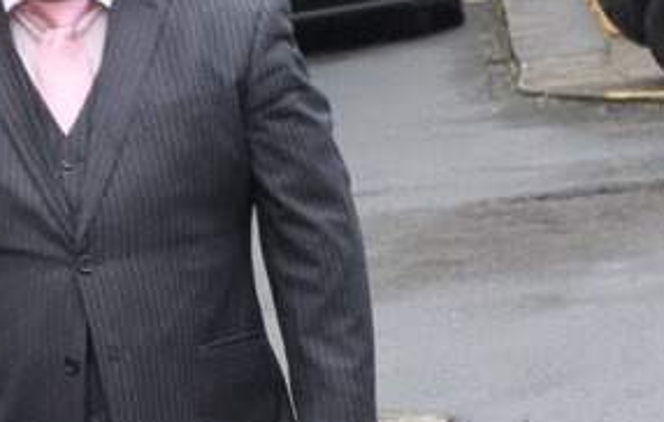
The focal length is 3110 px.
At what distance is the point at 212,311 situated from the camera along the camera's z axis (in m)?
4.19

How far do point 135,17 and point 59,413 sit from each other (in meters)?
0.56

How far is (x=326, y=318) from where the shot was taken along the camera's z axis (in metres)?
4.19

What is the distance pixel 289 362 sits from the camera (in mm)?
4235

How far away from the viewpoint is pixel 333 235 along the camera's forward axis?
421 cm

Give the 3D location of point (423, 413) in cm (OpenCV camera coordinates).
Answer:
(27, 60, 916)

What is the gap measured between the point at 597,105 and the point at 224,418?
13301 mm

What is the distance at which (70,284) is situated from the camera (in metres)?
4.13

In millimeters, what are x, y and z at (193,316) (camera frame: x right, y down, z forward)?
(-185, 142, 4168)

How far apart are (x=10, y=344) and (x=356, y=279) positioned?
48cm

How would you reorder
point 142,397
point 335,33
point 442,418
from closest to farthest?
1. point 142,397
2. point 442,418
3. point 335,33

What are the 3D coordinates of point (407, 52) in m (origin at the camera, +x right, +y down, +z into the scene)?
(0.52, -1.09, 21.36)

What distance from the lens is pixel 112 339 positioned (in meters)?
4.12

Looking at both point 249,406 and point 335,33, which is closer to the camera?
point 249,406

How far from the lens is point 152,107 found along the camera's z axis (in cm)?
419

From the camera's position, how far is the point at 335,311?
4202 mm

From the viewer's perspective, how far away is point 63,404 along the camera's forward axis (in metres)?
4.11

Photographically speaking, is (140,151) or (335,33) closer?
(140,151)

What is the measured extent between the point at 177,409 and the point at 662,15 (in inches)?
525

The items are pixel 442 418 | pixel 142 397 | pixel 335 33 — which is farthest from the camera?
pixel 335 33

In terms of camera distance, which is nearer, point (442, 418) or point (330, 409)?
point (330, 409)

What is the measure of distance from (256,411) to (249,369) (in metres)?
0.06

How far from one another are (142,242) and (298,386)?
0.95ft
